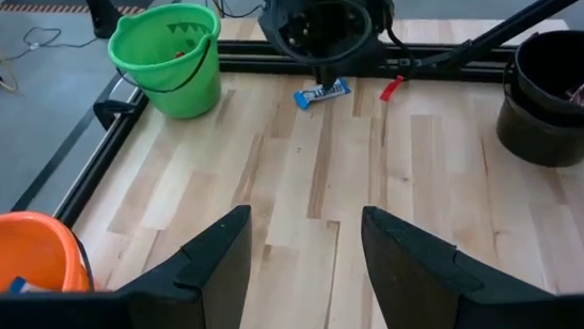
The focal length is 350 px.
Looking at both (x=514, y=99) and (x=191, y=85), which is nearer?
(x=514, y=99)

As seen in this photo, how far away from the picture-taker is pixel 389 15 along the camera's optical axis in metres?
0.522

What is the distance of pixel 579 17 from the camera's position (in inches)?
79.13

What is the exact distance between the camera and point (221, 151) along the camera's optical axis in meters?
0.523

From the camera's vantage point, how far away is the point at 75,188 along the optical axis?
0.483m

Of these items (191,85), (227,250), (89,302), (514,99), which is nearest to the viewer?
(89,302)

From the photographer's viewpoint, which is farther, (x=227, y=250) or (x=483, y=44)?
(x=483, y=44)

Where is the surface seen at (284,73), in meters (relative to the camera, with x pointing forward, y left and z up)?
(0.618, 0.014, 0.163)

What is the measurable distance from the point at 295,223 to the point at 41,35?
115.44 inches

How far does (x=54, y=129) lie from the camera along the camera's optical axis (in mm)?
1834

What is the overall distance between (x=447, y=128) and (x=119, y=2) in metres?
2.938

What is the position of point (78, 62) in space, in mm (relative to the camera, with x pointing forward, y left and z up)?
(2205, 1418, 676)

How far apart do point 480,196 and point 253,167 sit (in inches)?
11.80

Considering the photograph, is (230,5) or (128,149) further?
(230,5)

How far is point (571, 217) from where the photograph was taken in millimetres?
415

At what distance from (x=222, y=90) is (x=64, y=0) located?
303.1 cm

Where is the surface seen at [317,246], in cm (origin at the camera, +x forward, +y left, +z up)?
(41.8, -3.0, -9.8)

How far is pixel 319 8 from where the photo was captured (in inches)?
15.16

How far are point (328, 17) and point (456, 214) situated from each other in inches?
11.03

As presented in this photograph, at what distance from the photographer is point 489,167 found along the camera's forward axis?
1.530 feet

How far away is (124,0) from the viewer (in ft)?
8.740

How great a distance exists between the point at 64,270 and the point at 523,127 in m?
0.563

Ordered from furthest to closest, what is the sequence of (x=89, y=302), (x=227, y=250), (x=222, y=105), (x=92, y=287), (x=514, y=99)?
(x=222, y=105)
(x=514, y=99)
(x=92, y=287)
(x=227, y=250)
(x=89, y=302)
